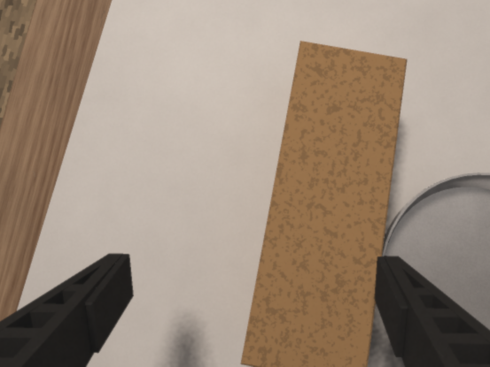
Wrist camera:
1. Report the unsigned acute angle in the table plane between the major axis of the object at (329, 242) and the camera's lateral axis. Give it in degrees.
79
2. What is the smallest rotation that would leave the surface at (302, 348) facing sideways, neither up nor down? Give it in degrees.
90
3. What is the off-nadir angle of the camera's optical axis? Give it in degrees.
8
